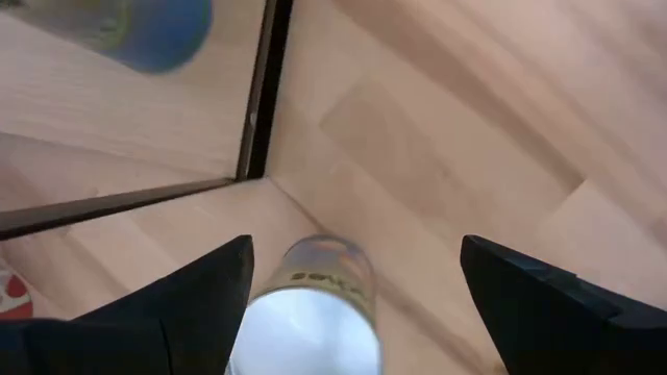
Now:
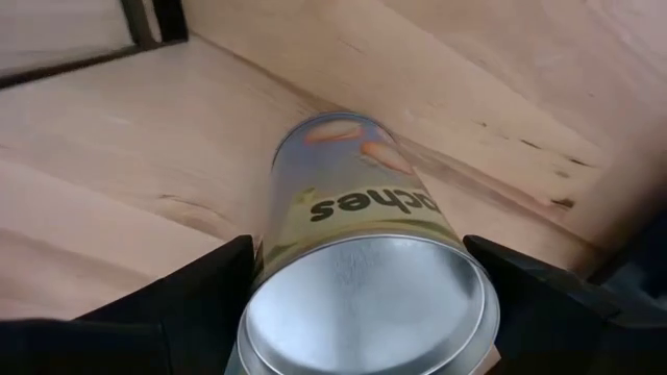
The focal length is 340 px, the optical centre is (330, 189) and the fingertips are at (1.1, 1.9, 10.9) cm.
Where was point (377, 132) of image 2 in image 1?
[355, 255]
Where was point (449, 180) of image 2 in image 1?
[410, 319]
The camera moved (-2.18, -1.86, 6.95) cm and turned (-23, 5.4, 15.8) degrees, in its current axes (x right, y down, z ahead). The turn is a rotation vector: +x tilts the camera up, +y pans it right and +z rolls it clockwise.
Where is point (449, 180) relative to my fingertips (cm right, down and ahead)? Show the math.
Same point in image 1: (410, 319)
Lens distortion: small
With the camera's turn undone = (410, 319) rotated by (23, -5.4, -15.8) degrees = (385, 157)
Parallax in x = 385 − 449 = -64 px
Pixels from centre = 385 − 330 = 55 px
Depth = (focal length × move right − pixels from centre × move ahead) ÷ parallax = (340 × (-2.18) − 55 × 6.95) ÷ (-64) = (-741.2 − 382.25) ÷ (-64) = -1123.45 ÷ (-64) = 17.6 cm
Right of the camera = (x − centre x) × depth ÷ focal length = (449 − 330) × 17.6 ÷ 340 = 6.2 cm
Down from the camera = (y − centre y) × depth ÷ focal length = (180 − 189) × 17.6 ÷ 340 = -0.5 cm
From the fingertips = (right, down, depth) − fingertips = (6.2, -0.5, 17.6) − (1.1, 1.9, 10.9) = (5.1, -2.4, 6.7) cm
Is that point where the fingertips would close? no
